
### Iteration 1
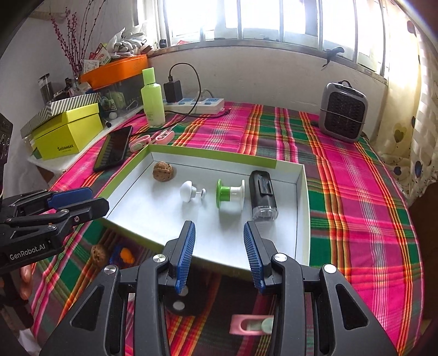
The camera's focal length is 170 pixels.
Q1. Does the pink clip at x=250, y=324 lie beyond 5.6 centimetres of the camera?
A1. Yep

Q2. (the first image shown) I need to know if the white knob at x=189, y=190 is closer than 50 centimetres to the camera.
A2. Yep

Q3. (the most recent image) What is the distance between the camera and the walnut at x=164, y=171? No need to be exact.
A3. 23 centimetres


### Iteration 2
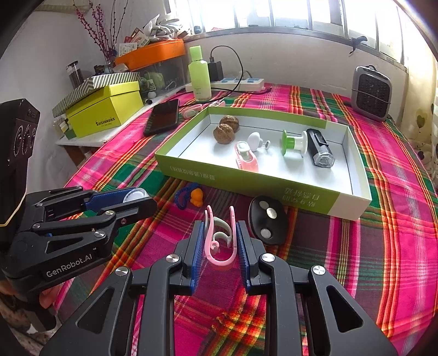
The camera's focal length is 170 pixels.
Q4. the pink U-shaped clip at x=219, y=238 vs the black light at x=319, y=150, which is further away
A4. The black light

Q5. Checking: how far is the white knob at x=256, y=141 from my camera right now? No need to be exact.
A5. 21 centimetres


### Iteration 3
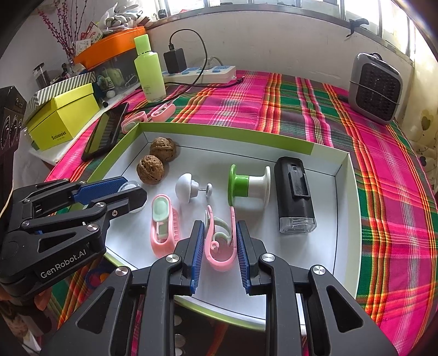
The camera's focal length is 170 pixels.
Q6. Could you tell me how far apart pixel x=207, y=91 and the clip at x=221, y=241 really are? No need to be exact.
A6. 29 centimetres

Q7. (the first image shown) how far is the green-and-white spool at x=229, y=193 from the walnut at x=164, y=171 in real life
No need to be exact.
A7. 10 centimetres

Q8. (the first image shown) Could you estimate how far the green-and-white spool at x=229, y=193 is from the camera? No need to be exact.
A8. 19 centimetres

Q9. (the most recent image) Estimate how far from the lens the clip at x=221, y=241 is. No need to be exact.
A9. 12 centimetres

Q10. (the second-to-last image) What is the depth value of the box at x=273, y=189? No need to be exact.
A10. 15 centimetres

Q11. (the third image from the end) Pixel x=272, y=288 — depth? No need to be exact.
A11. 6 centimetres

